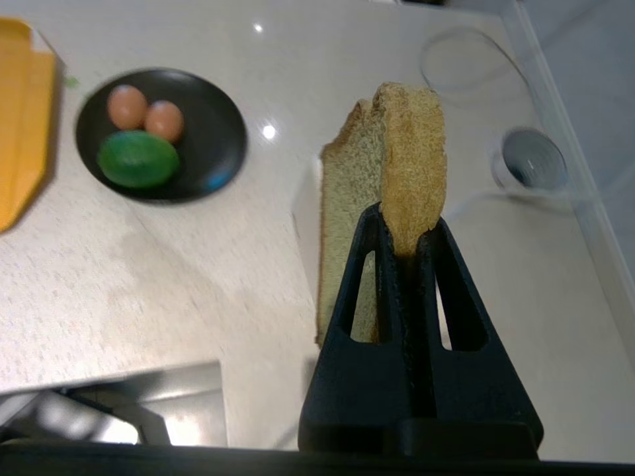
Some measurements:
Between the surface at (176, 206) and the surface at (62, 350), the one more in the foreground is the surface at (62, 350).
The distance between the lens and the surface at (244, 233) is fifty-seven centimetres.
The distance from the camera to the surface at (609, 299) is sixty-four centimetres.
